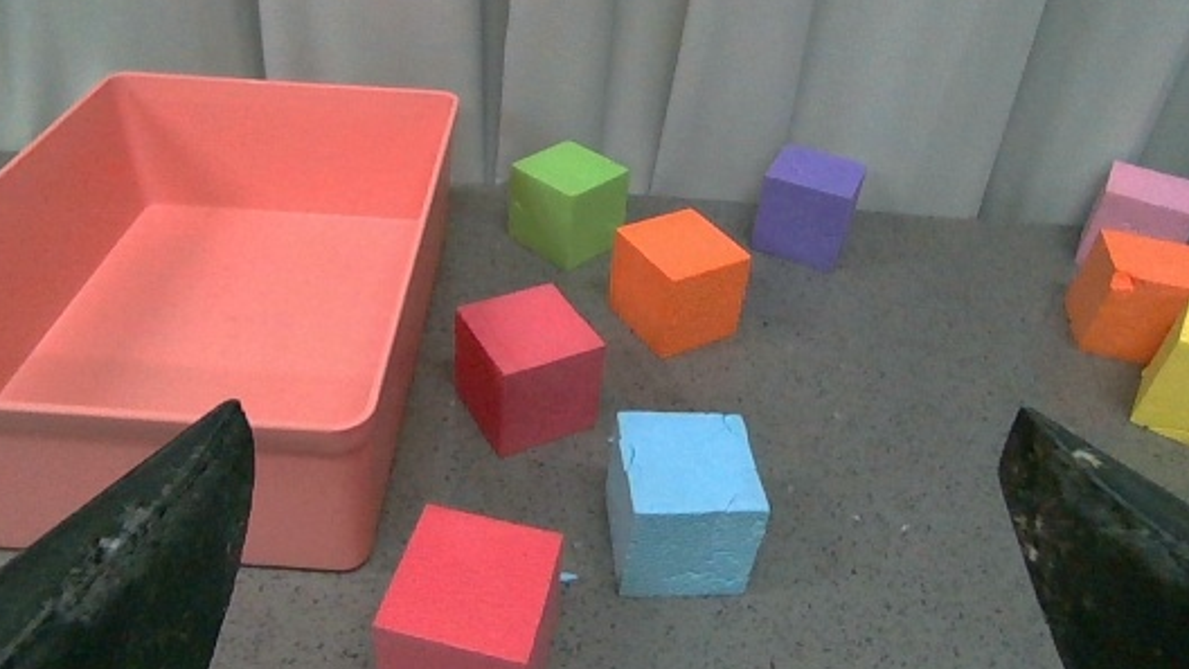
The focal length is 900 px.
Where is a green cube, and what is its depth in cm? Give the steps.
Location: (568, 190)
Endpoints: (510, 204), (624, 204)
Span in the image = 624 - 510 = 114 px
Actual span ~ 8.3 cm
Distance from the camera = focal length * actual span / span in the image = 900 * 8.3 / 114 = 65.5 cm
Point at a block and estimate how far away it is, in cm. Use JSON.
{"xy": [462, 629], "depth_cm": 32.9}
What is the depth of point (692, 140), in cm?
70.1
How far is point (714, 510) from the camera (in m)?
0.38
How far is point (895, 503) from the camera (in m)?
0.47
